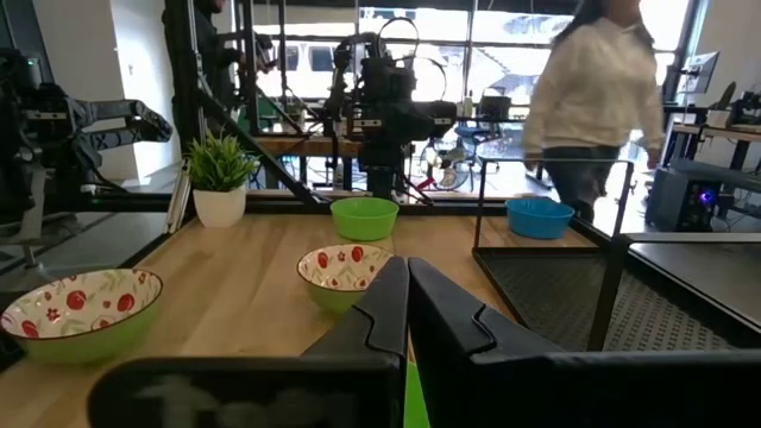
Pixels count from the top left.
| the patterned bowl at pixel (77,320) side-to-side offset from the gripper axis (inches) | 12.5 left |
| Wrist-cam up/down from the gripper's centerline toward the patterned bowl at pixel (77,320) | down |
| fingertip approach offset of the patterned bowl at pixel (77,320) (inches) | 9.0 |
